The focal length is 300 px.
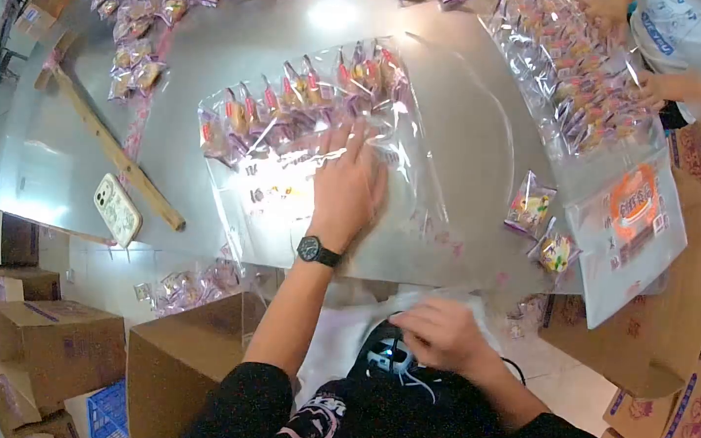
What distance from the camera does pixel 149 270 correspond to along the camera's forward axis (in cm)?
112.7

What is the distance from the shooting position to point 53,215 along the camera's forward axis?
1.139 metres

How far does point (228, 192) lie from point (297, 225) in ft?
0.431

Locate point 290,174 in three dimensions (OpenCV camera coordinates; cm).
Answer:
(-9.4, -7.0, 46.3)

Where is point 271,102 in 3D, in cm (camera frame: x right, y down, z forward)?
(-11.3, -17.2, 40.8)

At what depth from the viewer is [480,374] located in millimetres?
310

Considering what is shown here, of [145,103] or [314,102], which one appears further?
[145,103]

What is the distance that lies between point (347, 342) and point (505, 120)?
1.510ft

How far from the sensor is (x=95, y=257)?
3.820ft

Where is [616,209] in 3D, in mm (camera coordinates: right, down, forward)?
(489, -21, 391)

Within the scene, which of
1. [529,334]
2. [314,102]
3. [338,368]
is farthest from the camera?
[529,334]

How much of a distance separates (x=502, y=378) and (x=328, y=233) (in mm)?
296

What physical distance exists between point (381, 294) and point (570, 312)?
29.71 inches

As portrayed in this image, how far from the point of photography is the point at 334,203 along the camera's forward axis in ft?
1.247

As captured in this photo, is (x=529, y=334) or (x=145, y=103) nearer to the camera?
(x=145, y=103)

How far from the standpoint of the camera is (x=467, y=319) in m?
0.325

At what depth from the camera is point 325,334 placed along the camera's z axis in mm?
499

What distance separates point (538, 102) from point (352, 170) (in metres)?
0.381

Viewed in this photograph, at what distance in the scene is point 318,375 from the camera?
468mm

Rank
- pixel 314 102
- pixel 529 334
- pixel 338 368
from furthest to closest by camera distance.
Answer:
pixel 529 334, pixel 338 368, pixel 314 102

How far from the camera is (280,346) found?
346 millimetres

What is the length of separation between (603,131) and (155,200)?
31.60 inches
